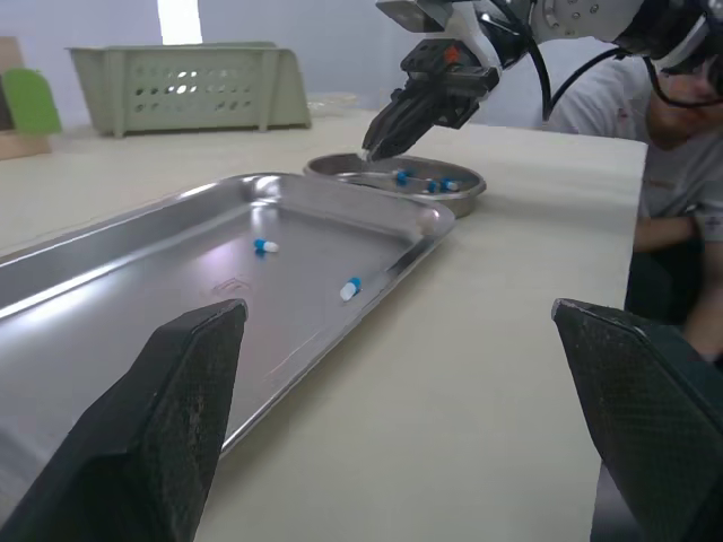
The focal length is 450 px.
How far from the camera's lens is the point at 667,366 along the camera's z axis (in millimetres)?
67

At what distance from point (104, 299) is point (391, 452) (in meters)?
0.191

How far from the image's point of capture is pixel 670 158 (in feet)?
3.013

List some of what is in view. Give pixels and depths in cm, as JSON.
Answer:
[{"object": "person", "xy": [678, 136], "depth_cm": 87.5}]

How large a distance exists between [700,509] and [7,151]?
0.670m

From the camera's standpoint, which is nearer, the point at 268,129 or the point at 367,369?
the point at 367,369

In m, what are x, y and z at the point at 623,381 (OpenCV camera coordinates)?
(0.045, 0.019, 0.077)

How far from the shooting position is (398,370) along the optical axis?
206 mm

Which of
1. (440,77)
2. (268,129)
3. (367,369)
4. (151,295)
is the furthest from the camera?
(268,129)

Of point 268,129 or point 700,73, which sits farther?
point 268,129

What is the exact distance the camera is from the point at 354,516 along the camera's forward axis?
14.3cm

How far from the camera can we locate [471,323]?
0.242 metres

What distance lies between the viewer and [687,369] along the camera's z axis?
2.57 inches

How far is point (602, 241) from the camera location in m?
0.349

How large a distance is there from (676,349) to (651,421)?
0.012 meters

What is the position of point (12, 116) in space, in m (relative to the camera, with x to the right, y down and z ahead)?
(-0.399, -0.177, 0.498)

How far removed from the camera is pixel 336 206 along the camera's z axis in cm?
37.3

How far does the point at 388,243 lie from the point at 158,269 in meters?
0.159
